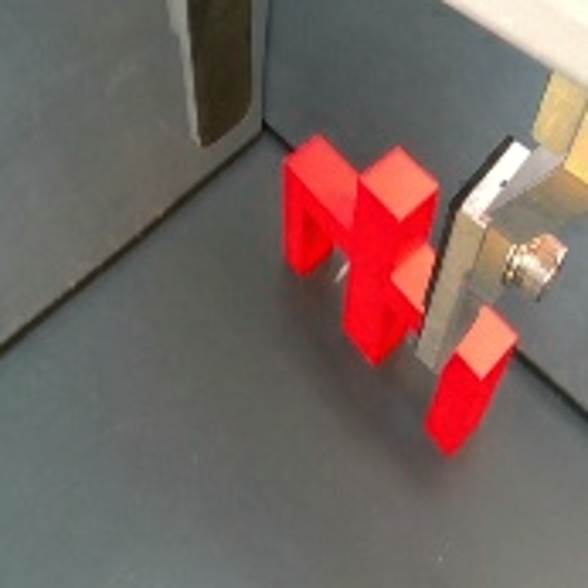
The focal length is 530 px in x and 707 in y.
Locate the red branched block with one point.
[375, 263]
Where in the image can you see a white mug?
No white mug in view, so I can't say.
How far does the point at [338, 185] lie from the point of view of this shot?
326 mm
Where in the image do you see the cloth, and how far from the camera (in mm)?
No cloth in view, so I can't say.
